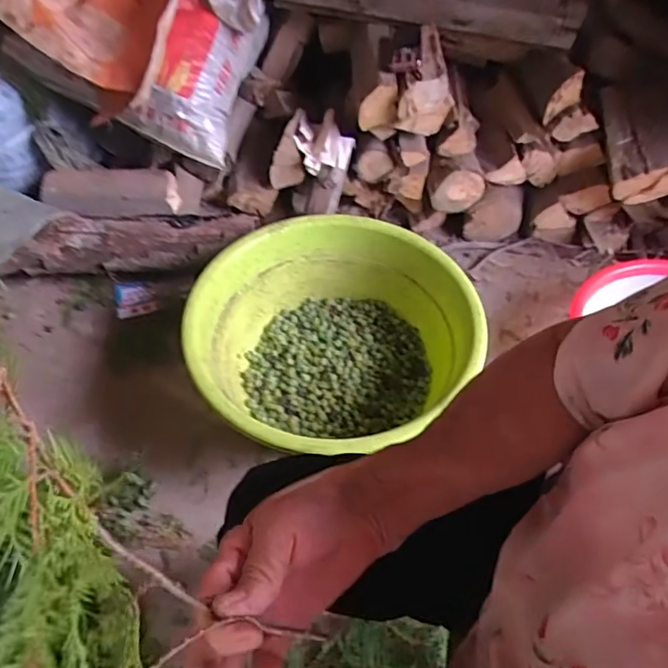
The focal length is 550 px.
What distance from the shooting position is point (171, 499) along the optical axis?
0.87 m

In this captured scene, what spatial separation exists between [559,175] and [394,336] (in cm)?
44.5

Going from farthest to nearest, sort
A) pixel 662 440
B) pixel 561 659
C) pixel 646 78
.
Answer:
pixel 646 78, pixel 561 659, pixel 662 440

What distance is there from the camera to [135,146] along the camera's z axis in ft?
4.06

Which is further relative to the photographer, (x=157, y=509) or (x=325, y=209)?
(x=325, y=209)

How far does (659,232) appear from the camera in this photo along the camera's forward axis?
1.09 metres

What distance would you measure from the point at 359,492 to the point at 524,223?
932 mm

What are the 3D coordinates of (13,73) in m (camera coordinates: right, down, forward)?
(-0.617, -0.502, 1.060)

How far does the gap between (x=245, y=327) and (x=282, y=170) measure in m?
0.31

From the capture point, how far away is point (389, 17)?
95.4cm

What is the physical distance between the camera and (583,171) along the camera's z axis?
103.7cm

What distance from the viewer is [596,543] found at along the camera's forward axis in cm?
29.5

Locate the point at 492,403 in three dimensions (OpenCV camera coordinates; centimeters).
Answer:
(10.4, 4.6, 36.1)

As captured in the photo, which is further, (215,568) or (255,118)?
(255,118)

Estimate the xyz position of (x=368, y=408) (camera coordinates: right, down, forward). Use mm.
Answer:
(58, 126, 928)

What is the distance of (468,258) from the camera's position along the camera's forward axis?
1.16m

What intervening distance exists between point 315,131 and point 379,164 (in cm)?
13.7

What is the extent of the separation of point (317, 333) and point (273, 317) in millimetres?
95

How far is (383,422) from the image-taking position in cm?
92.5

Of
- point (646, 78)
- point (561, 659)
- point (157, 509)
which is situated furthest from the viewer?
point (646, 78)

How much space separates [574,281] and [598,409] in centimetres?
83.1

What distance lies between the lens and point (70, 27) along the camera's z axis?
0.92 metres
